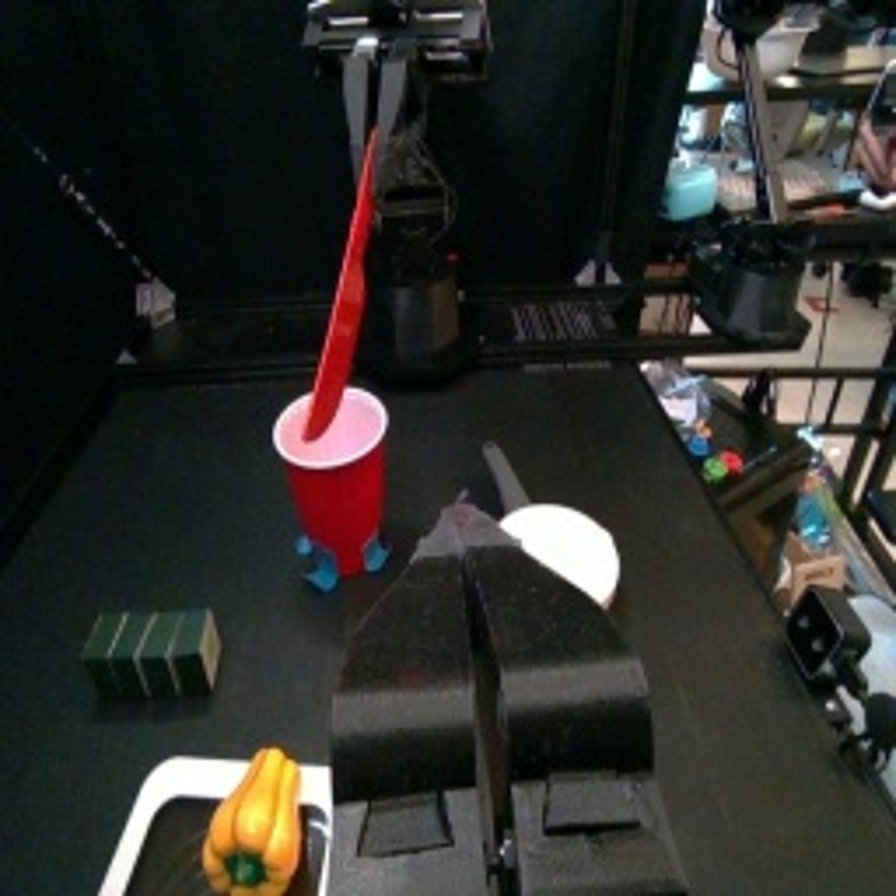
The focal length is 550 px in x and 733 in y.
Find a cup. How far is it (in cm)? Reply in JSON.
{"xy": [337, 481], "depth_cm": 43.7}
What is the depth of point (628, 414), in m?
0.636
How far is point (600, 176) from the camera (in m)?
0.808
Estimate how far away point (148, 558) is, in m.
0.505
